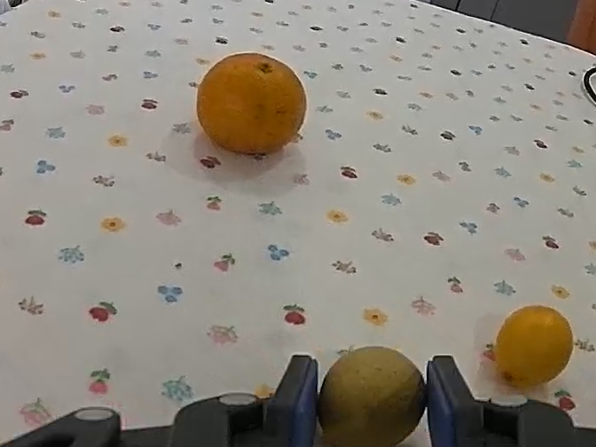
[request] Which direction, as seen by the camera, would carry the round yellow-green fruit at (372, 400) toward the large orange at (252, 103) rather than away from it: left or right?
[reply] Left.
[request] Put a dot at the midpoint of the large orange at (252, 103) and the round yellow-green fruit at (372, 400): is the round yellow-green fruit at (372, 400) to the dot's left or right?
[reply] Right.
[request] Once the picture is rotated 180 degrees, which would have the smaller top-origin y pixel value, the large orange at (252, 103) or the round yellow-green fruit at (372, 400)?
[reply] The round yellow-green fruit.
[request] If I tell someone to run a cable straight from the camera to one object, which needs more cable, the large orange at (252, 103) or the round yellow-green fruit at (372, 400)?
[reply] The large orange.
